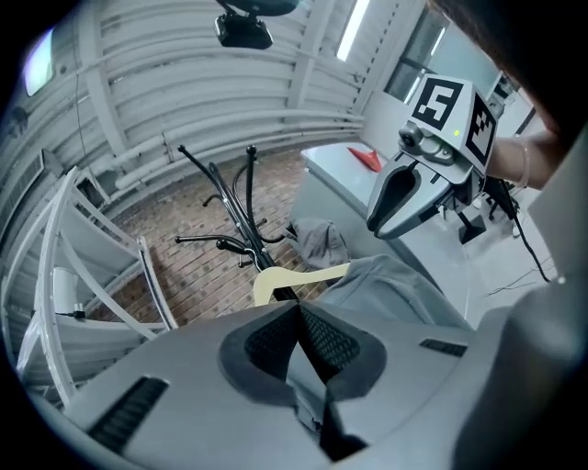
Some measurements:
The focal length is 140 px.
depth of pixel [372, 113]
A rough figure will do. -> It's about 213 cm away.
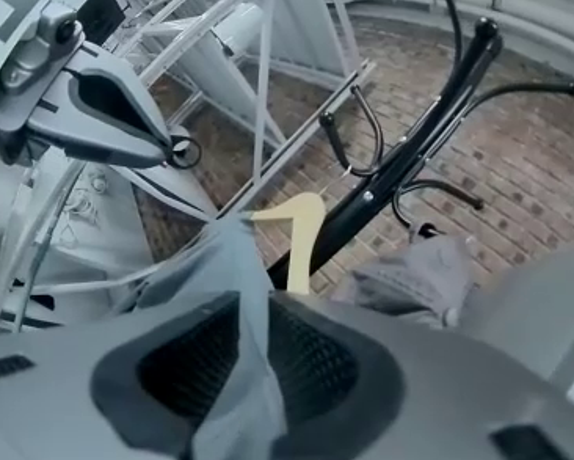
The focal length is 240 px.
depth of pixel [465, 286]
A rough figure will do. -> It's about 21 cm away.
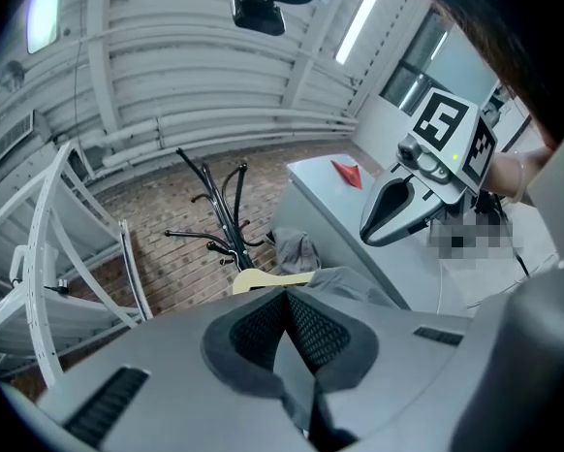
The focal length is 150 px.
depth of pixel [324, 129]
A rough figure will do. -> It's about 220 cm away.
